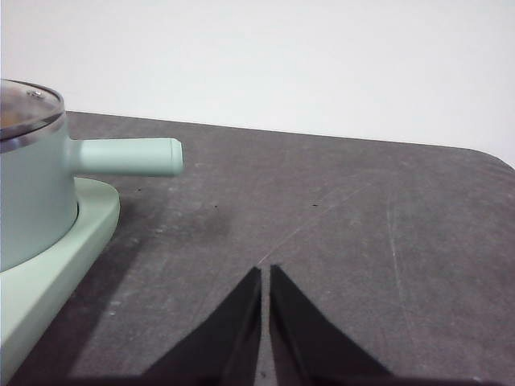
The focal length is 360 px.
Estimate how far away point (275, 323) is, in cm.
10.4
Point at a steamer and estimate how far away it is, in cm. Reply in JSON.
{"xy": [28, 193], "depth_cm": 23.6}
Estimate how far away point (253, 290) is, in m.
0.102
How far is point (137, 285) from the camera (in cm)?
31.5
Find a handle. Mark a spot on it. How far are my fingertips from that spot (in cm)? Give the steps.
Where the fingertips would meet: pixel (266, 278), depth ≈ 12.3 cm
Handle: pixel (129, 157), depth ≈ 28.1 cm
Forward = object depth − fingertip depth = 28.1 − 12.3 = 15.8 cm
Right of the fingertips ≈ -10.5 cm
Down from the fingertips ≈ -5.6 cm
Total distance = √(forward² + right² + down²) = √(15.8² + (-10.5)² + (-5.6)²) = 19.8 cm
